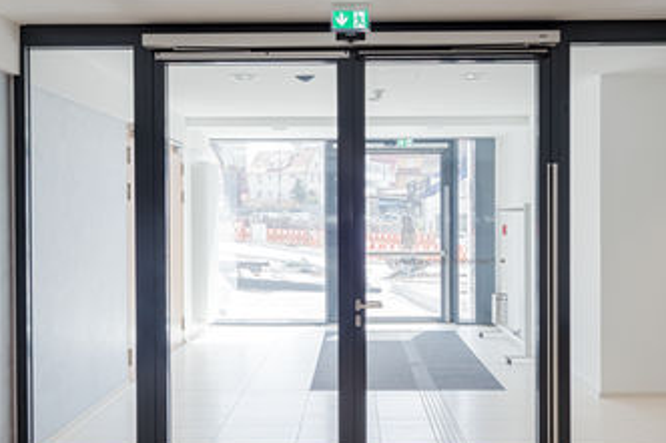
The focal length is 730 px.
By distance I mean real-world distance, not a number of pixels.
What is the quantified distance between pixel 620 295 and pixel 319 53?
3.66m

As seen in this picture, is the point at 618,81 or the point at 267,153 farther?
the point at 618,81

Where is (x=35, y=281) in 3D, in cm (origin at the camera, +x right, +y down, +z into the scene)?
(-203, 42, 500)

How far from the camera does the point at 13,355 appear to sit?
4.85 metres

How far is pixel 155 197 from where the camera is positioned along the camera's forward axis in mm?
4856

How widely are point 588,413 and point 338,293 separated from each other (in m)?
2.52

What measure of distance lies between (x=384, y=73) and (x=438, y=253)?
1361 millimetres

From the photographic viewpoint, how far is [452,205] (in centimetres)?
541

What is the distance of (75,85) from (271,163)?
1676 millimetres

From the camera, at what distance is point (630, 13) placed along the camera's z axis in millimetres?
4563

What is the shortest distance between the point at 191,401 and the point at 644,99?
478 centimetres

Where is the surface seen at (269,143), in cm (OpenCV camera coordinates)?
(-45, -56, 527)

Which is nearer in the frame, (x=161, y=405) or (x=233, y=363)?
(x=161, y=405)

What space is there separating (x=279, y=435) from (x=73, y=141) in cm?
272

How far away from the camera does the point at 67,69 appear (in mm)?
5437

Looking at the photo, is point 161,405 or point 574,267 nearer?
point 161,405

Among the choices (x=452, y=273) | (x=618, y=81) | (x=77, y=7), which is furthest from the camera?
(x=618, y=81)

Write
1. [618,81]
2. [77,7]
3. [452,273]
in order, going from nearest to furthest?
[77,7] < [452,273] < [618,81]

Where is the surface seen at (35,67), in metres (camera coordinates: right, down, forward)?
(-2.02, -1.04, 5.01)

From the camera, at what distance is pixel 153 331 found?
15.9 feet

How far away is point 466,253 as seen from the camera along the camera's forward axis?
217 inches

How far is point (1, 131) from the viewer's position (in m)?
4.75

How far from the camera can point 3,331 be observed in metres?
4.72
